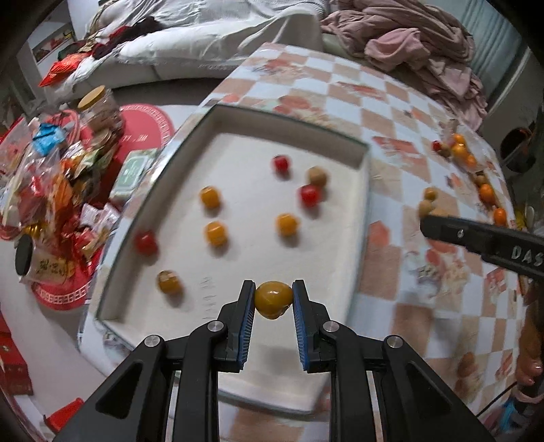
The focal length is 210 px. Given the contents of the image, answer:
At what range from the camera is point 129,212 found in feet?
0.687

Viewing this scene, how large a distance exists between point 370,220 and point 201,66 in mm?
1193

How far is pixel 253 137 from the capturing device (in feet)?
0.838

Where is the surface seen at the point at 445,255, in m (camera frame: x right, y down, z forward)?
(0.235, 0.032, 0.216)

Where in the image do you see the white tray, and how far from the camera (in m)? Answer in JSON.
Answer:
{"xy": [354, 245], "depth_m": 0.190}

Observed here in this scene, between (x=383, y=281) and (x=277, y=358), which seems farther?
(x=383, y=281)

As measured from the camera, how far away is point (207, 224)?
18.9 cm

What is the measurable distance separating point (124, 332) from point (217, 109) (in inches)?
11.11

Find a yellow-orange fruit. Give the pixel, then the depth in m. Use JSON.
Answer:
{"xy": [273, 299], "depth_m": 0.107}

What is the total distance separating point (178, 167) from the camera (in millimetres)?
215

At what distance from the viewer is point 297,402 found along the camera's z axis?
0.447 ft

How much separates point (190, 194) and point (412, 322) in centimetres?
28.9

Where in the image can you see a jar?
(99, 109)

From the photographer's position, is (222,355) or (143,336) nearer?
(222,355)

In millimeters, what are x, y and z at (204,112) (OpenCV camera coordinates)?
(-108, -187, 276)

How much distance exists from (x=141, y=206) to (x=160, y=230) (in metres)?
0.035

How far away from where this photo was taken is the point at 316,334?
0.073 m

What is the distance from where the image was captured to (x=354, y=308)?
0.619ft

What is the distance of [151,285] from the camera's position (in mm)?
177

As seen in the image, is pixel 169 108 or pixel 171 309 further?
pixel 169 108
